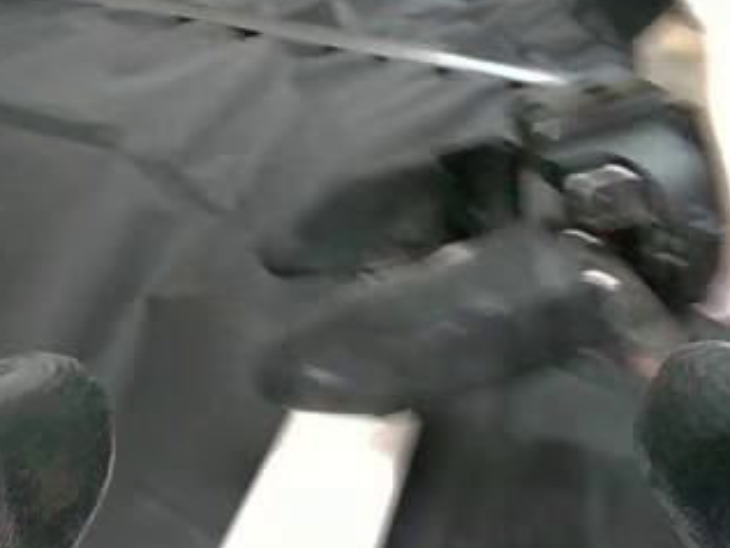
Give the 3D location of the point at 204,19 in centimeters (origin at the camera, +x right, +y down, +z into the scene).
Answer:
(-7.2, -11.4, 42.7)

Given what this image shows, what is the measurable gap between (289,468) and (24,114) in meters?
0.208

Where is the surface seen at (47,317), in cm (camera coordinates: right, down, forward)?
(-8.8, 1.2, 25.6)

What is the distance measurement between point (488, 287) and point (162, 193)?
15.3 centimetres

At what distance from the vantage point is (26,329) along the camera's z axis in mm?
252

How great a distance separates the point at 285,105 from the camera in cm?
37.0

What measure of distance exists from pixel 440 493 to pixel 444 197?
0.086 meters

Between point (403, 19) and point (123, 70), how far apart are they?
12.7cm

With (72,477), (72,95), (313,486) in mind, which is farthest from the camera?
(72,95)

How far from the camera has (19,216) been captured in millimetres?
294

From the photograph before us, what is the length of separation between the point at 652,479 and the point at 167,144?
0.265 metres

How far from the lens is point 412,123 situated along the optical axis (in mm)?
358

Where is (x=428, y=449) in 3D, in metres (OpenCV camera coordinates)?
(0.015, 0.041, 0.217)

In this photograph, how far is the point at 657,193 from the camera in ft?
0.659

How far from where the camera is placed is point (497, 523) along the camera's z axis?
204mm

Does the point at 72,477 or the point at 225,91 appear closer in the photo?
the point at 72,477

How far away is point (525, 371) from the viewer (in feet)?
0.648

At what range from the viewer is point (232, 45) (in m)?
0.410

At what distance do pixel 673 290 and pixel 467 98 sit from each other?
0.615 ft

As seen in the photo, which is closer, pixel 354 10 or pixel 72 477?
pixel 72 477

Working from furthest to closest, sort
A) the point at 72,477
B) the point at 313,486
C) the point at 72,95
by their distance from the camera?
the point at 72,95
the point at 313,486
the point at 72,477

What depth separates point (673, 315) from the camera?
205 millimetres
